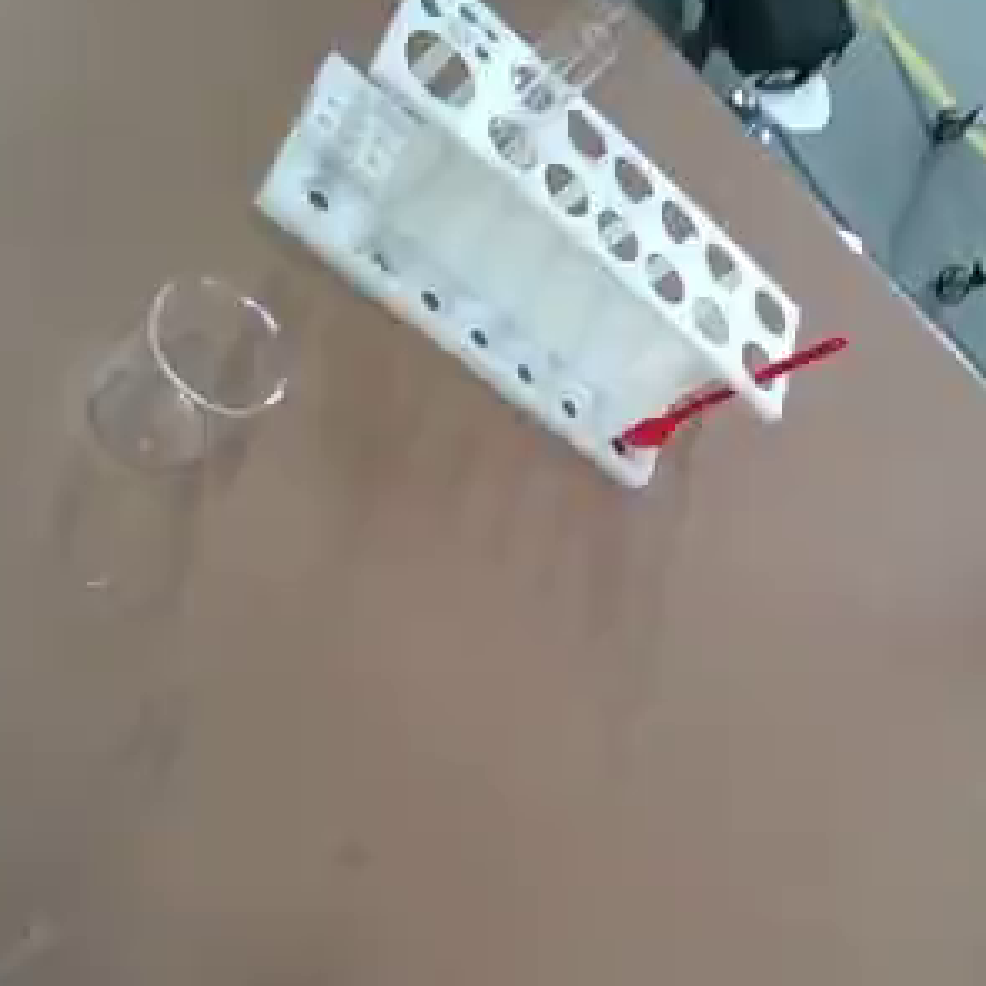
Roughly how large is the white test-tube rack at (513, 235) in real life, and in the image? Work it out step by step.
Physical size ≈ 21.3 cm
Edges: (326, 63), (683, 396)
Apparent size = sqrt((683 - 326)^2 + (396 - 63)^2) = 488 px
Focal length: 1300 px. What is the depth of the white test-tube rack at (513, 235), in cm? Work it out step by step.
Distance = focal length * physical size / apparent size = 1300 * 21.3 / 488 = 56.7 cm
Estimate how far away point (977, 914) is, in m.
0.74
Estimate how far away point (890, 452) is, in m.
0.81
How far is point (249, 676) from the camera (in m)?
0.47
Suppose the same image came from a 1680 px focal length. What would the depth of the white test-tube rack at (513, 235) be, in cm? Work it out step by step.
Distance = focal length * physical size / apparent size = 1680 * 21.3 / 488 = 73.3 cm
